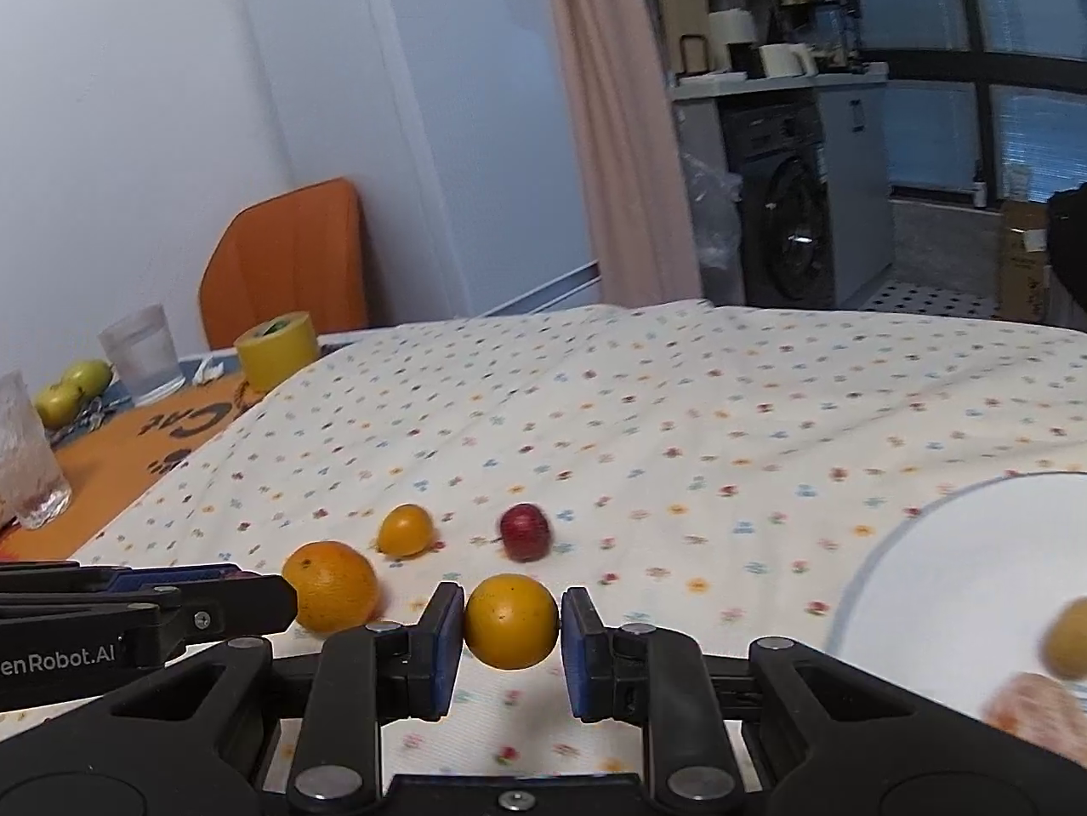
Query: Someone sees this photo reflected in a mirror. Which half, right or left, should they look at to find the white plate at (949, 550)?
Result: left
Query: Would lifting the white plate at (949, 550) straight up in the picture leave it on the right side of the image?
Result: yes
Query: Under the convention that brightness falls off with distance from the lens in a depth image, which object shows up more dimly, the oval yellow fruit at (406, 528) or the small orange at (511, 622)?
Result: the oval yellow fruit
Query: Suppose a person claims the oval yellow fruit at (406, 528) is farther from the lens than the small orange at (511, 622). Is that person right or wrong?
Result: right
